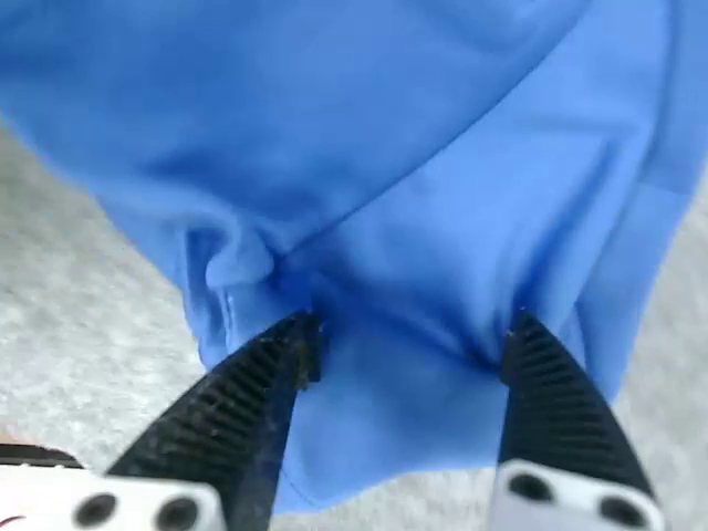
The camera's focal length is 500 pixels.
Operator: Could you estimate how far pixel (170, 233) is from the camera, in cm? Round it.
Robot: about 14 centimetres
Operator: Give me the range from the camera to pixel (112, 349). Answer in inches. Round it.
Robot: about 7 inches
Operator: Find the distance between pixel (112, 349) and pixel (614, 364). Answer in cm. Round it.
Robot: about 16 centimetres
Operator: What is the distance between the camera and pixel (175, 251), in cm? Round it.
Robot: about 14 centimetres
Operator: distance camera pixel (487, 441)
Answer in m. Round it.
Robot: about 0.14 metres
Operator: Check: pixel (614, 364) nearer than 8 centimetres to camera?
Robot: no
